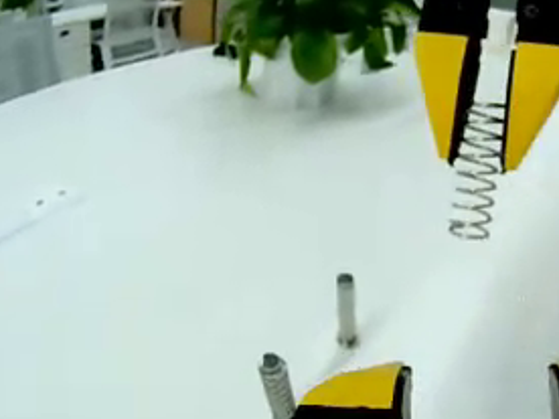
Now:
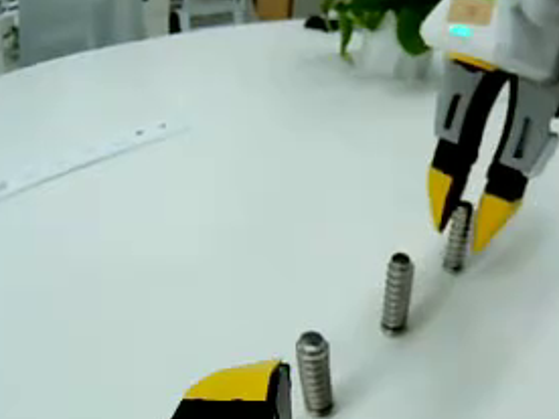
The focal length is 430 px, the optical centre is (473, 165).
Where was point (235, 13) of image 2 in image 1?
[156, 39]
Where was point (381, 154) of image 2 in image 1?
[277, 204]
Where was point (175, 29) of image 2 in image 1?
[97, 62]
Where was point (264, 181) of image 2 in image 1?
[156, 251]
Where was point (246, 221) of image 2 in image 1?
[138, 302]
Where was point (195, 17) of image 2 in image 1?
[117, 47]
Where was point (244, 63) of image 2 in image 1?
[147, 106]
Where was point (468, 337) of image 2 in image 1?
hidden
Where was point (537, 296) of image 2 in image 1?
[443, 363]
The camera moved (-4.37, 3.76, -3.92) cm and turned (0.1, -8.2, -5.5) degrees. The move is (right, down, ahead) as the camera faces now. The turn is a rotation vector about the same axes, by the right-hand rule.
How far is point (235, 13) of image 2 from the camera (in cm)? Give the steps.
In image 1: (156, 39)
Lens distortion: too large to triangulate
Depth by eye ≈ 265.5 cm
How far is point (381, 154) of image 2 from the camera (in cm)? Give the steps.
In image 1: (277, 204)
Lens distortion: too large to triangulate
Depth by eye ≈ 48.6 cm
